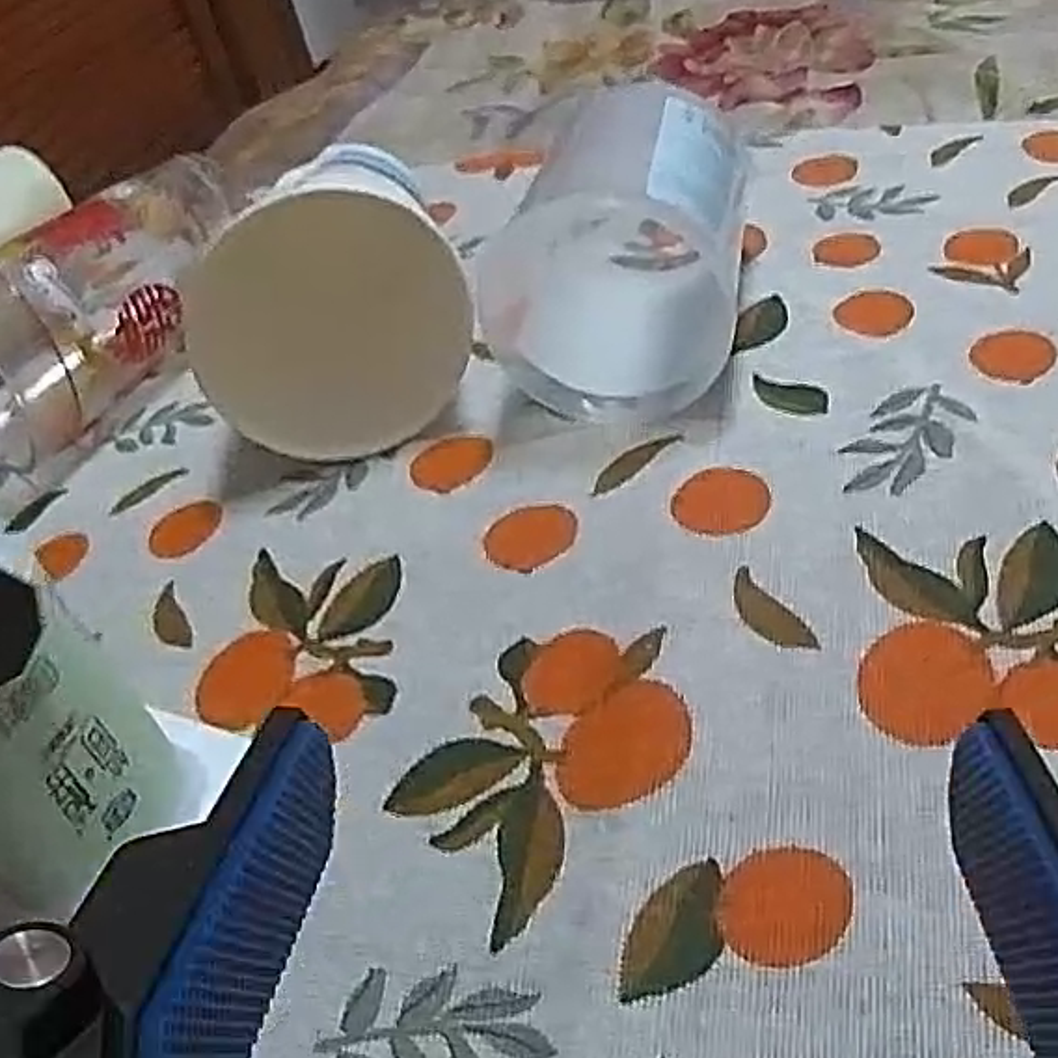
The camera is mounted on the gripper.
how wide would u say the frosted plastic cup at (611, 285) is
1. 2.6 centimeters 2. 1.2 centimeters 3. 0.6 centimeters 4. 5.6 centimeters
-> 4
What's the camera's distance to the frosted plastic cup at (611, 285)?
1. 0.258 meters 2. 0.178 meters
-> 1
